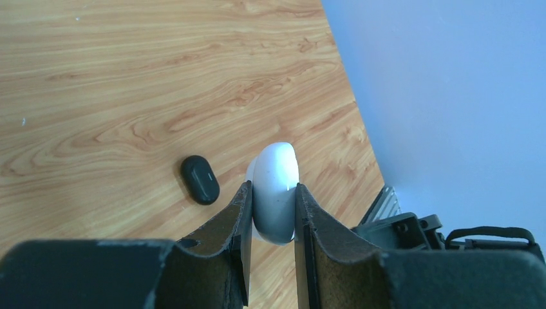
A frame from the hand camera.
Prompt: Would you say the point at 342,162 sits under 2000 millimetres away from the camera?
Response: Yes.

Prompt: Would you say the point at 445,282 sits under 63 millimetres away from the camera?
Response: Yes.

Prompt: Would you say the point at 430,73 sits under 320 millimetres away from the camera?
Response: No.

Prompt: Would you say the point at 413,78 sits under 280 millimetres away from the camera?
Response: No.

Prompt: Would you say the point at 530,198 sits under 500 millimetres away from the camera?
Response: No.

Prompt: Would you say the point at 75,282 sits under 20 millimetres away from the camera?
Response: No.

